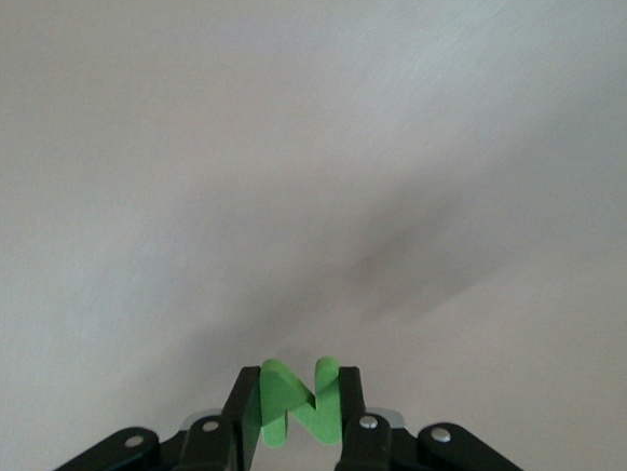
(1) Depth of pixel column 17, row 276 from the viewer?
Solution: 23.7 centimetres
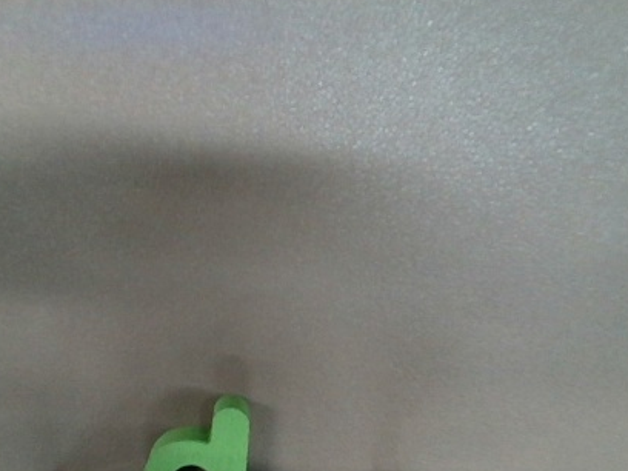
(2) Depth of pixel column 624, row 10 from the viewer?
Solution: 13.1 centimetres
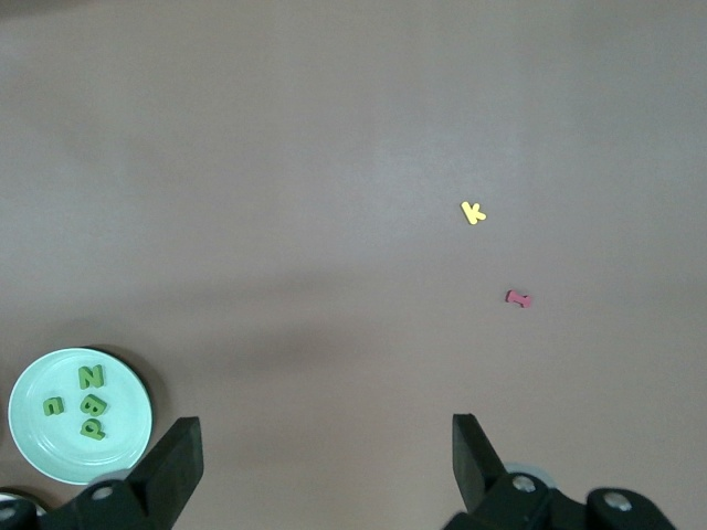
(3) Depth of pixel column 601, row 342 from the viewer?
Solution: 60.4 centimetres
